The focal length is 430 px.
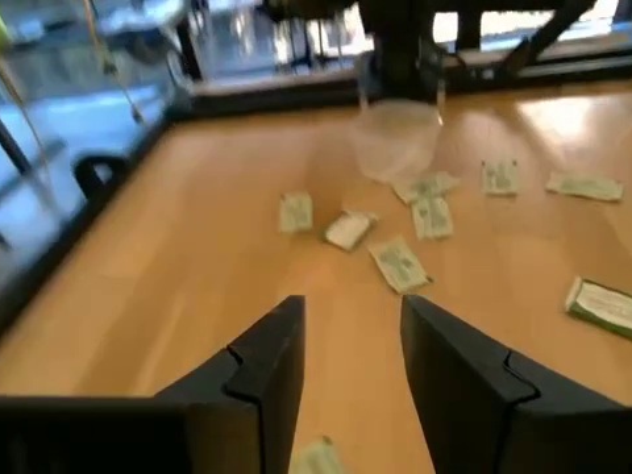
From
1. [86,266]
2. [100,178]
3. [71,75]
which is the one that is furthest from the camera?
[71,75]

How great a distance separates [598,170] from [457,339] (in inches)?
17.77

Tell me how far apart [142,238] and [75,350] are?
14.9 centimetres

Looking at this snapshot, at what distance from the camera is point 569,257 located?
1.160 feet

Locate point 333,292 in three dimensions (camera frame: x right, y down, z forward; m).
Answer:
(0.015, 0.048, 0.363)

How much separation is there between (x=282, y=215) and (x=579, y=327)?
0.29 metres

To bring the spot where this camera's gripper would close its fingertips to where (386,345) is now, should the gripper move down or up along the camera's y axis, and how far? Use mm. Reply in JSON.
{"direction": "down", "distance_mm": 60}

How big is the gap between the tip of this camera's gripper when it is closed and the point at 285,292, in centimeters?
26.6

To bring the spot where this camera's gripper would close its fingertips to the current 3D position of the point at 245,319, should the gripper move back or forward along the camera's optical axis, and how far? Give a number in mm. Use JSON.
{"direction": "forward", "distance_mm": 244}

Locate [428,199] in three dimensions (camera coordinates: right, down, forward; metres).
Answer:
(0.116, -0.039, 0.443)

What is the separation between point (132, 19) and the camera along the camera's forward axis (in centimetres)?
191.4

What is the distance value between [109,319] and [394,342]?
25.2 cm

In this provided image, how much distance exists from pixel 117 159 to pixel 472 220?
454 mm

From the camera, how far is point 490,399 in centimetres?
6.4

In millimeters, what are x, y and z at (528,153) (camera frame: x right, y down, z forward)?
(238, -93, 480)

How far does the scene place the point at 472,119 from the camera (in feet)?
1.85

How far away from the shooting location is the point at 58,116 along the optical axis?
3.61 m

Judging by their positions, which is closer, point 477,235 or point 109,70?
point 477,235

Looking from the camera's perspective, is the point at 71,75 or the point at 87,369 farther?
the point at 71,75

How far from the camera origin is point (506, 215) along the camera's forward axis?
407 mm

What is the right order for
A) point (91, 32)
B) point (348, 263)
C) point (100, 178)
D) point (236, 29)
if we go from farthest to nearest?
point (236, 29)
point (91, 32)
point (100, 178)
point (348, 263)

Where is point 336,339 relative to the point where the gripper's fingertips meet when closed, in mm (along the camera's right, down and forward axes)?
(8, 58, 216)

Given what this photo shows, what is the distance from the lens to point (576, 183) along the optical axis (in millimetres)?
425

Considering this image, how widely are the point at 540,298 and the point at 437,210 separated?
5.30 inches

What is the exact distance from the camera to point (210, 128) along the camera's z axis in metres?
0.67

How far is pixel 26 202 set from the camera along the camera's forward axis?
8.173ft

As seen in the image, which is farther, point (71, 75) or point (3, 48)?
point (71, 75)
